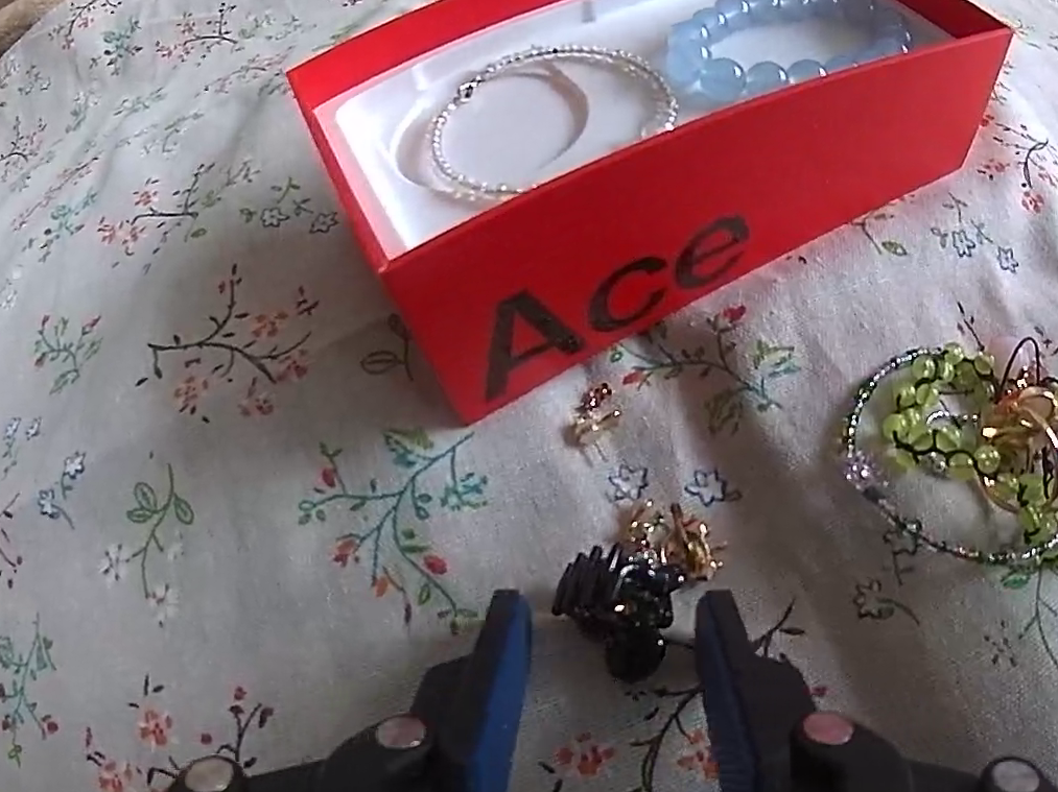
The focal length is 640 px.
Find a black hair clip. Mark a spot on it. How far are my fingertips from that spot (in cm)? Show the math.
Where the fingertips would meet: at (607, 618), depth ~ 13.1 cm
Black hair clip: at (615, 596), depth ~ 11.9 cm
Forward = object depth - fingertip depth = 11.9 - 13.1 = -1.2 cm
Right of the fingertips ~ 0.2 cm
Down from the fingertips ~ -0.7 cm
Total distance = sqrt(forward**2 + right**2 + down**2) = sqrt((-1.2)**2 + 0.2**2 + (-0.7)**2) = 1.4 cm
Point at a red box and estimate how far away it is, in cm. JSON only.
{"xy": [569, 266], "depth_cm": 12.1}
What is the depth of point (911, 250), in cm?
15.8
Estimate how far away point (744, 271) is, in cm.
15.8
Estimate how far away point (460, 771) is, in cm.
7.1
